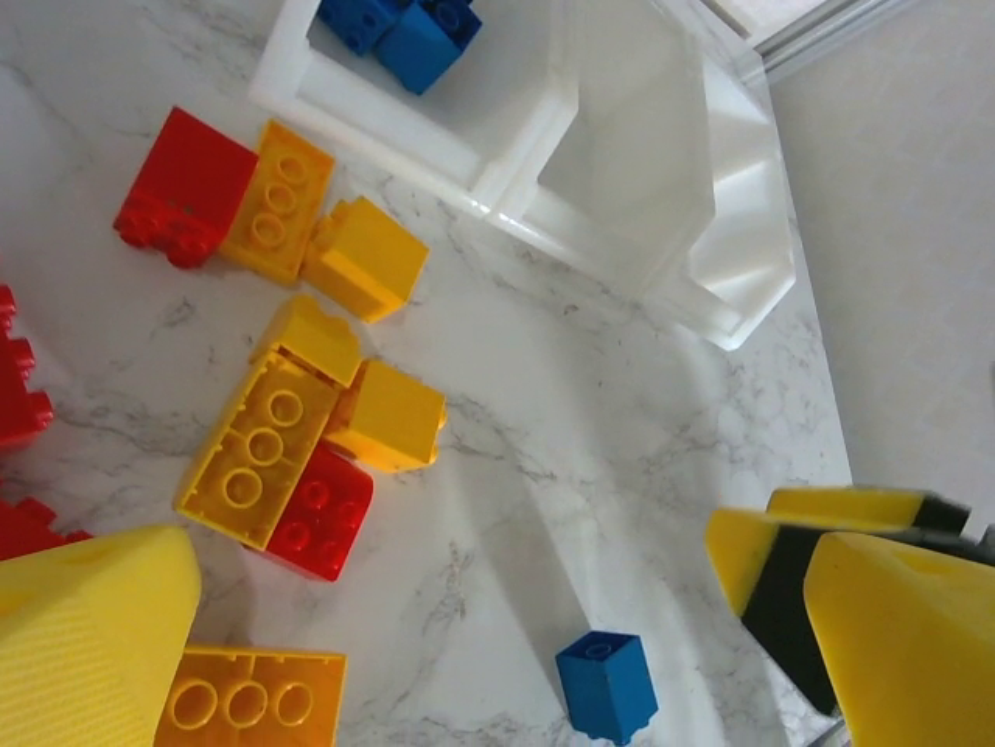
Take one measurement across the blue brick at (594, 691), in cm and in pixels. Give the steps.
Actual size ≈ 4.4 cm
Endpoints: (564, 699), (650, 677)
Size in pixels = √((650 - 564)² + (699 - 677)²) = 89 px
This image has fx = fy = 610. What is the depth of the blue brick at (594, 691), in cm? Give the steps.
Depth = focal length · actual size / size in pixels = 610 · 4.4 / 89 = 30.2 cm
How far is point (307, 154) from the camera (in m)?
0.264
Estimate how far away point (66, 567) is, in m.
0.075
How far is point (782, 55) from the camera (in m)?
0.752
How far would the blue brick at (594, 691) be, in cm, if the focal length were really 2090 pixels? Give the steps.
Depth = focal length · actual size / size in pixels = 2090 · 4.4 / 89 = 103.3 cm
